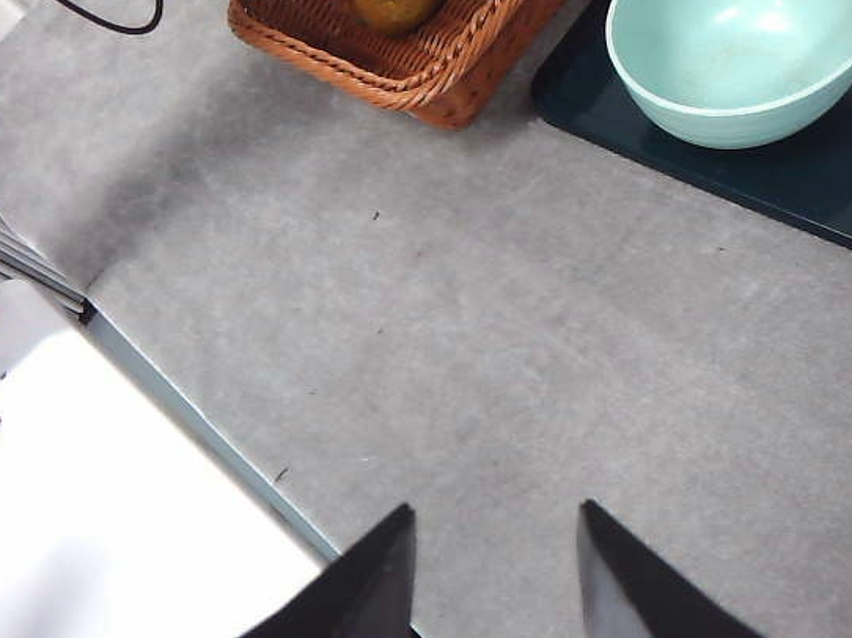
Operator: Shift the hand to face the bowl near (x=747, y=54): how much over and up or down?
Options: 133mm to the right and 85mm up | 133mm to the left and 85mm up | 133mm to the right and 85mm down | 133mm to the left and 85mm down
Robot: 133mm to the right and 85mm up
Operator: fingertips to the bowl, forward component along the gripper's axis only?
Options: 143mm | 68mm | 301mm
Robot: 301mm
